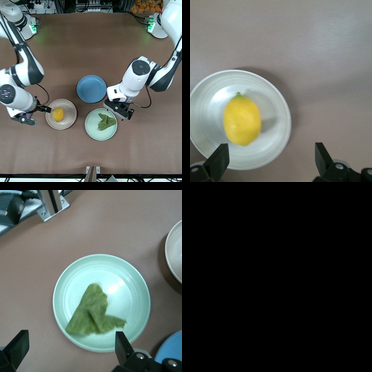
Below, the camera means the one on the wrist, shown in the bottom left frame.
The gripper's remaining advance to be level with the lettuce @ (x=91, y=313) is 13 cm.
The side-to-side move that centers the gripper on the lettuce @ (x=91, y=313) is 3 cm right.
